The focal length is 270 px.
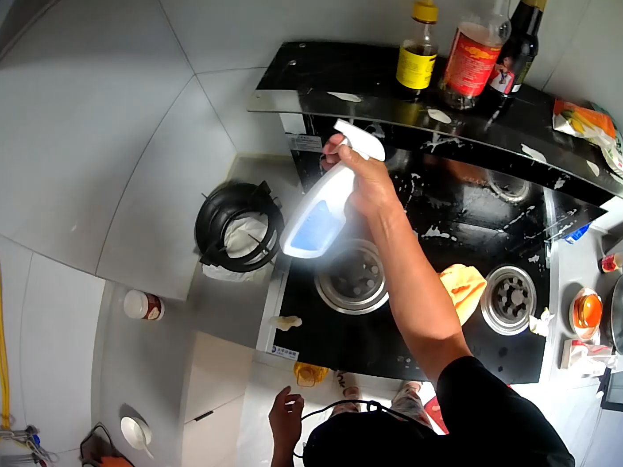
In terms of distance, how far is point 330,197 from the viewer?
17.09 inches

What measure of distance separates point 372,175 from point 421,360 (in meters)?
0.303

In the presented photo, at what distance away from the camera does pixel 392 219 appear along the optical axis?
410mm

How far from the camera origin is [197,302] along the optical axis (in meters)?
0.770

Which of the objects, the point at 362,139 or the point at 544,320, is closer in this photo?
the point at 362,139

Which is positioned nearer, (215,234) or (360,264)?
(360,264)

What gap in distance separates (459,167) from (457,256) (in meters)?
0.326

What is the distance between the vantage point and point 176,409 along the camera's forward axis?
0.720 meters

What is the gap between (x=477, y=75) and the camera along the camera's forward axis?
0.256 m

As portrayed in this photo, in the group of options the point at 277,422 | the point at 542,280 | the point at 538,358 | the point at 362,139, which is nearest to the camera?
the point at 362,139

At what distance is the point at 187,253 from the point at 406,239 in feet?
2.031

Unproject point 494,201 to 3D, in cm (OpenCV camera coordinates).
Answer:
(58.9, -10.8, 73.4)

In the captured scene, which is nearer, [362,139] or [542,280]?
[362,139]

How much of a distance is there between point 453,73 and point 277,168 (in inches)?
26.35

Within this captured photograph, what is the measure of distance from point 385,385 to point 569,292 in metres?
1.045

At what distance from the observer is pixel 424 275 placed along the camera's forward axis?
0.388m

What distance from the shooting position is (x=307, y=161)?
69.2cm

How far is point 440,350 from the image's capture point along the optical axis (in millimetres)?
347

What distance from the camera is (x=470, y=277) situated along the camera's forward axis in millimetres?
682

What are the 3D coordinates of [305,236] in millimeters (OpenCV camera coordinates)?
(-10, 5, 486)

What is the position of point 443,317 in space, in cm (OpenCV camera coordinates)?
(19.9, 12.9, 36.5)

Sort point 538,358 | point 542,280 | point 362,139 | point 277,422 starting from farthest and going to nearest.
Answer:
point 542,280, point 538,358, point 277,422, point 362,139

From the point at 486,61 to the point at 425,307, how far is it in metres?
0.359
